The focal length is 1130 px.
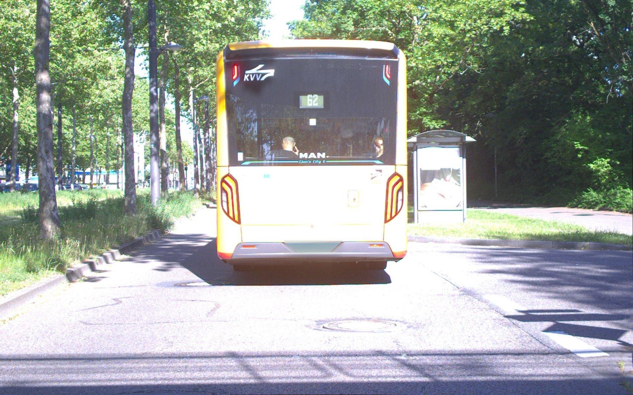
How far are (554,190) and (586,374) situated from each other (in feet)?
143

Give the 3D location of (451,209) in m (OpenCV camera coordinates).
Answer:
(3.96, 0.47, 32.70)

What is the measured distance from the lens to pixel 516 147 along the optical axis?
53.4 meters

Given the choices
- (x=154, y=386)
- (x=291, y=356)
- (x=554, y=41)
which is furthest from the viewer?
(x=554, y=41)

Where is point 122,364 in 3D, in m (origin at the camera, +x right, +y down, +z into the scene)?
(-1.58, 1.40, 9.28)

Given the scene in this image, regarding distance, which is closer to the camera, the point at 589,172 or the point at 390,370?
the point at 390,370

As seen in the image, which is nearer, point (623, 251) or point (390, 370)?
point (390, 370)

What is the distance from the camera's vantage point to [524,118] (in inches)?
2021

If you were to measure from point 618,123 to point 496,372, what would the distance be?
35.9 meters

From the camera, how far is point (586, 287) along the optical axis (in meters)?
14.6

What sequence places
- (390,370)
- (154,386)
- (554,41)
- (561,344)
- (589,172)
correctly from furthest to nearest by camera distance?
(554,41), (589,172), (561,344), (390,370), (154,386)

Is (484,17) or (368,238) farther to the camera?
(484,17)

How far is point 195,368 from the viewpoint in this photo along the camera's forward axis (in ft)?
29.4

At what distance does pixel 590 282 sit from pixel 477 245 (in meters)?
8.47

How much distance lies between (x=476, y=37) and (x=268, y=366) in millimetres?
34088

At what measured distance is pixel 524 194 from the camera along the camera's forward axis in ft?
180

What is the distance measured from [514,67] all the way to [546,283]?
3442cm

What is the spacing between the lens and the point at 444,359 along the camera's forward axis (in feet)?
30.8

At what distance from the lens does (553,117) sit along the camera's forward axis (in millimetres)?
48586

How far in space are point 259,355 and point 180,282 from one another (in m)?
6.67

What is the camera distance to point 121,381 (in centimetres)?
842

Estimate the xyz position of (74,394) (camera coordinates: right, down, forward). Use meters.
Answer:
(-1.69, 1.41, 7.96)

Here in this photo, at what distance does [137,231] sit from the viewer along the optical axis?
24043mm
